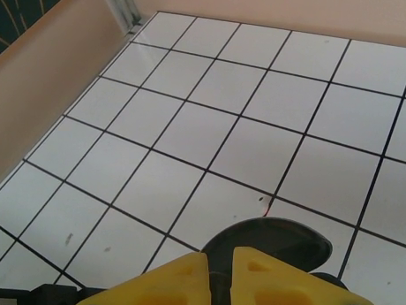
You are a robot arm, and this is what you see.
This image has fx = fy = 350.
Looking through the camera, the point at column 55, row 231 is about 484 millimetres away.
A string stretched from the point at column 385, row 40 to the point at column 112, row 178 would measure 463 millimetres.
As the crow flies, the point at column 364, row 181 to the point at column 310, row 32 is 293 millimetres.
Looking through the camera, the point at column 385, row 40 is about 520 millimetres away.
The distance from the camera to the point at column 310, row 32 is 580 millimetres.
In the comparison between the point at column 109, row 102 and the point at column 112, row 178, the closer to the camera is the point at column 112, row 178.
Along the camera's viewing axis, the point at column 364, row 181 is 407 millimetres out.
